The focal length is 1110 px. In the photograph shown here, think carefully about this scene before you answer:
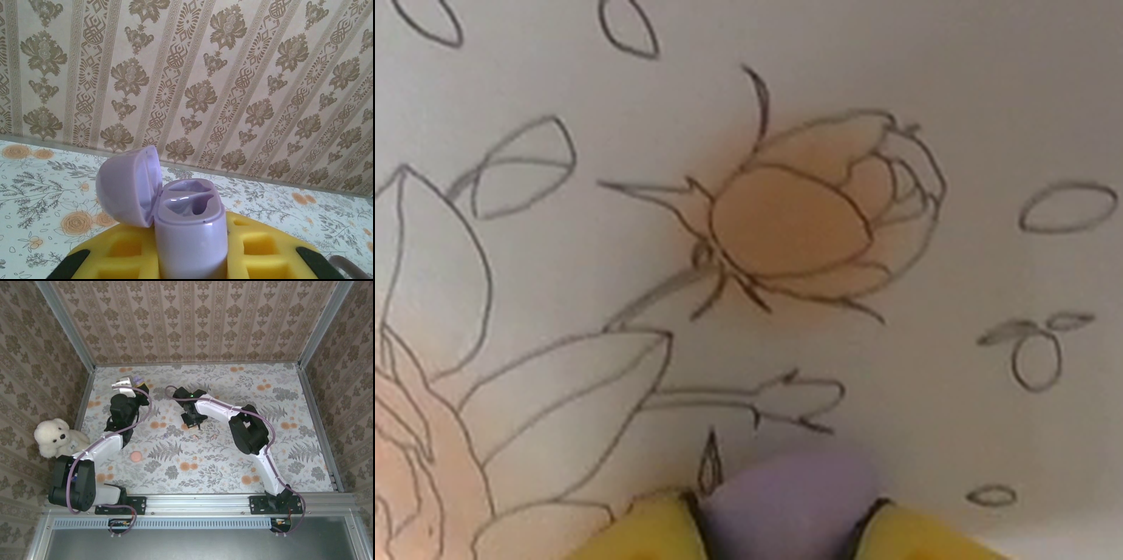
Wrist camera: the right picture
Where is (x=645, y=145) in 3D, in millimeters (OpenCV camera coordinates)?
(-8, -11, 89)

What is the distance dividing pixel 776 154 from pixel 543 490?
0.118 feet

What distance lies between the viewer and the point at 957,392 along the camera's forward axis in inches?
3.87

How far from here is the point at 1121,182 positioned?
0.093 meters

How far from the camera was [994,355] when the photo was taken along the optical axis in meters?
0.097

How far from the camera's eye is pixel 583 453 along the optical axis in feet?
0.321

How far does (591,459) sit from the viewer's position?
98 mm

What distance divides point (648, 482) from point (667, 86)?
3.5 cm

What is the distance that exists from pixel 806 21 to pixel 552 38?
0.020 meters

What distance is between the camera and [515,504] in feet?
0.325

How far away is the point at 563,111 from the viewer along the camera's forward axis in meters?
0.087

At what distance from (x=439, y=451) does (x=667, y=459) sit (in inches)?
0.77

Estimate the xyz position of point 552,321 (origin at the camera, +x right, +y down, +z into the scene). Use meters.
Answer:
(-0.016, 0.003, 0.093)

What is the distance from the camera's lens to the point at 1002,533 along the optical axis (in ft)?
0.340

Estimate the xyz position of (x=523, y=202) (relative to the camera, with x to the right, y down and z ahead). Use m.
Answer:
(-0.018, -0.006, 0.089)

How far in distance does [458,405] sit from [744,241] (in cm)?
2.8

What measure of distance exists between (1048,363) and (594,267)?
0.132 ft

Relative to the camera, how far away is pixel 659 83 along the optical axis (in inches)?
3.42
